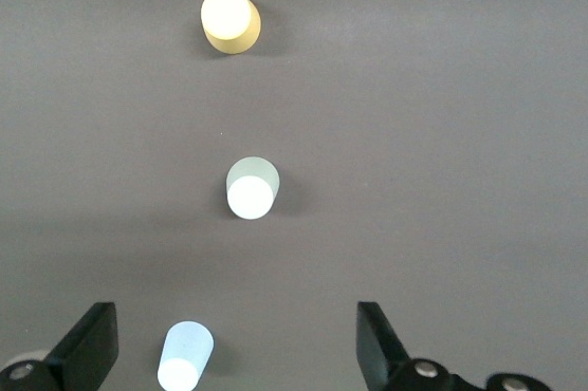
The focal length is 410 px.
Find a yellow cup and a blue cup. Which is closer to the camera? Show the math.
Yellow cup: pixel (231, 21), depth ~ 46.7 cm
Blue cup: pixel (186, 358), depth ~ 56.9 cm
Compare the depths: 46.7 < 56.9
Answer: yellow cup
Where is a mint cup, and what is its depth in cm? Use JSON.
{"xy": [253, 189], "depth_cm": 49.0}
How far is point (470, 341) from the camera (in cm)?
63.5
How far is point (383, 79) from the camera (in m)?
0.557
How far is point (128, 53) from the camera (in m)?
0.560
